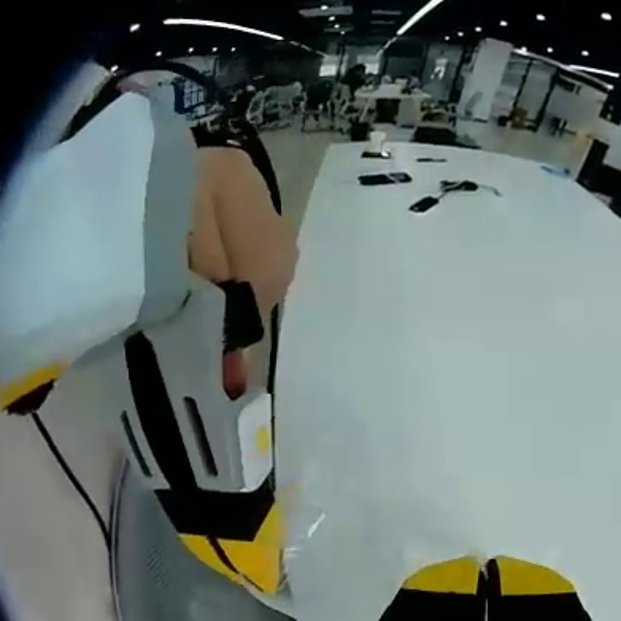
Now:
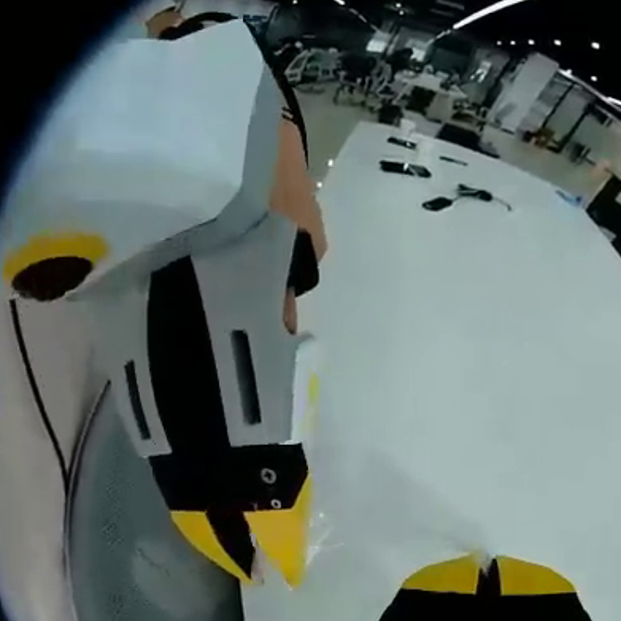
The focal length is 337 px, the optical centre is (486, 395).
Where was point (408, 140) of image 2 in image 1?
[382, 151]
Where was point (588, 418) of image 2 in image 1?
[616, 382]
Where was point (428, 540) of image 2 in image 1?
[471, 533]
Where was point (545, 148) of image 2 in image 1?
[522, 128]
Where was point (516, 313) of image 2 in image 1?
[524, 293]
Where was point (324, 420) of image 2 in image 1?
[350, 434]
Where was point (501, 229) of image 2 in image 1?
[491, 216]
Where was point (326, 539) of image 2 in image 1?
[369, 549]
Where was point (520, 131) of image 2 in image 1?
[492, 117]
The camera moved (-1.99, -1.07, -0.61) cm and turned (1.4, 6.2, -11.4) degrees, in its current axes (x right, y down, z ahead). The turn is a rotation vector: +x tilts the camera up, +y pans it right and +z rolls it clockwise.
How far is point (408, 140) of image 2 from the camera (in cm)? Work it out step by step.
Same point in image 1: (382, 151)
Lens distortion: too large to triangulate
Estimated depth ~ 104.8 cm
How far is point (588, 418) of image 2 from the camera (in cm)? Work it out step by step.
Same point in image 1: (616, 382)
Lens distortion: too large to triangulate
Estimated depth ~ 60.5 cm
